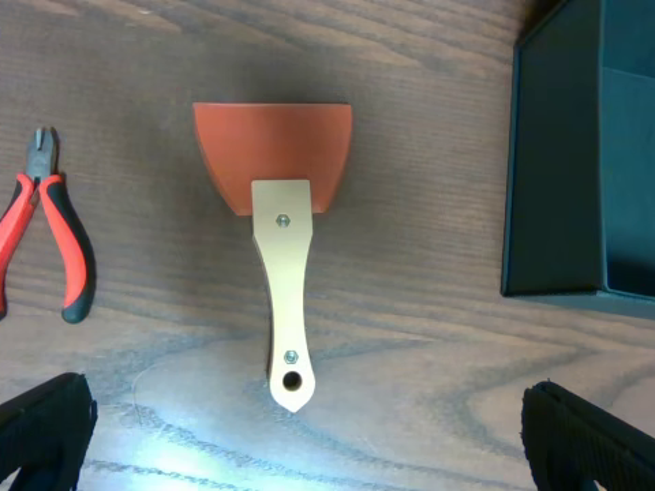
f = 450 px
(1) Measured horizontally, which side edge of the photo is a longer distance from the box near (624, 233): left or right?
[a] right [b] left
Solution: [b]
(2) Taking x to grow rightward, would the offset dx = x_centre - x_object for the box near (624, 233) be negative or positive?
[a] negative [b] positive
Solution: [a]
